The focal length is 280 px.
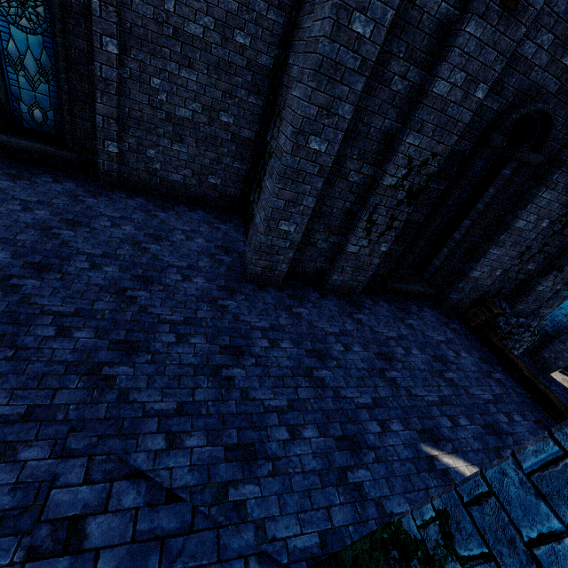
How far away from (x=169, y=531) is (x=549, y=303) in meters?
11.8

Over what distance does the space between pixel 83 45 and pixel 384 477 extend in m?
9.31

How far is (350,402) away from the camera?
445 cm

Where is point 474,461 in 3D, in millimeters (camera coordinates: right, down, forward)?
(2927, 2723, 4367)

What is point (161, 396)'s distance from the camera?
11.7 ft

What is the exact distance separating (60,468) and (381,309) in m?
6.29

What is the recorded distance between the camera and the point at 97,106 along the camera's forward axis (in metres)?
6.17

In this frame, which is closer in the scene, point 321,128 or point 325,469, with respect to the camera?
point 325,469

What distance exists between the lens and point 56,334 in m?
3.74

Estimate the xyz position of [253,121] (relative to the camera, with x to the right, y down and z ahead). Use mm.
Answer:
(-759, -4039, 7043)

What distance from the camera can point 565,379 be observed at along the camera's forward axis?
13.4 meters

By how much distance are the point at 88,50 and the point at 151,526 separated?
8.18 metres

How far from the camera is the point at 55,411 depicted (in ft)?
10.1

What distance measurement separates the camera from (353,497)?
11.1 ft

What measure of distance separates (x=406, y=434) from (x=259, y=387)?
2378 mm

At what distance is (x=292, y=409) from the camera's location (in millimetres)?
4023

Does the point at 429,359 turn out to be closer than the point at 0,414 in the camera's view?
No

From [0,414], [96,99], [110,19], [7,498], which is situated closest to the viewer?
[7,498]

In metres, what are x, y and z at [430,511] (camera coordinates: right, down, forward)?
(0.78, 1.20, 1.50)

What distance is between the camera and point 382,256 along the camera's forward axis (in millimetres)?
6750

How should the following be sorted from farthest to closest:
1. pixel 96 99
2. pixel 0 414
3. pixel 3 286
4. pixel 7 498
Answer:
pixel 96 99, pixel 3 286, pixel 0 414, pixel 7 498

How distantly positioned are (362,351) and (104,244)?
5.37 metres

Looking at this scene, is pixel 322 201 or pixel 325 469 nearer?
pixel 325 469
